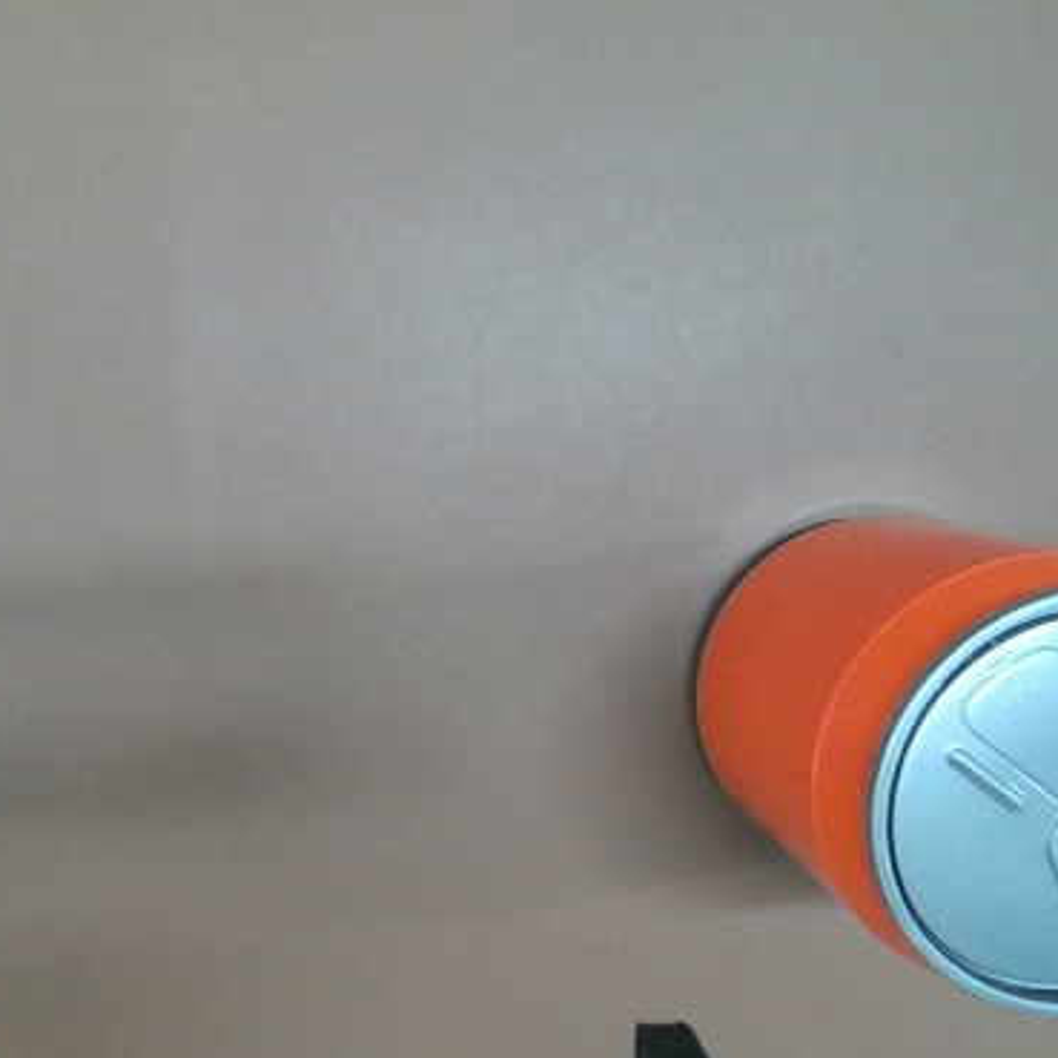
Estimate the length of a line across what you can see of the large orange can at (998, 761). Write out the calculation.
Actual size ~ 16.5 cm
Endpoints: (955, 979), (1041, 549)
Size in the image = sqrt((1041 - 955)**2 + (979 - 549)**2) = 439 px
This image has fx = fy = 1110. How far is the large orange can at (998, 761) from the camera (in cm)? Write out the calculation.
Depth = focal length * actual size / size in the image = 1110 * 16.5 / 439 = 41.7 cm
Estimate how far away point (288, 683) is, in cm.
60.0
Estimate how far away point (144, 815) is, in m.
0.614
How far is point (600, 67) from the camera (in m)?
0.542
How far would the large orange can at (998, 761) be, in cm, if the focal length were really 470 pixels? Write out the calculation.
Depth = focal length * actual size / size in the image = 470 * 16.5 / 439 = 17.7 cm
